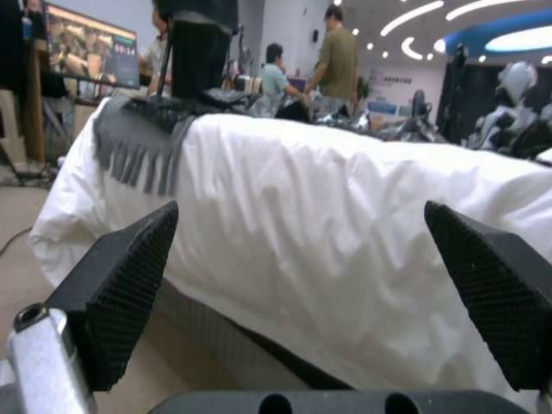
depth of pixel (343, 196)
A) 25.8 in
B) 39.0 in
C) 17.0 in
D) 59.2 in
C) 17.0 in
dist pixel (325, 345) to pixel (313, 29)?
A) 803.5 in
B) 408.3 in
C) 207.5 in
C) 207.5 in
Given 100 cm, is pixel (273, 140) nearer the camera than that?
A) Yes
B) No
A) Yes
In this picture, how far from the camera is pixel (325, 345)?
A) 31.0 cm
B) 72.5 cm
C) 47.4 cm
C) 47.4 cm
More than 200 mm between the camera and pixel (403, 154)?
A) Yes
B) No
A) Yes
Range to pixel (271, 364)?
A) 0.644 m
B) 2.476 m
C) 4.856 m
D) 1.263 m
A) 0.644 m
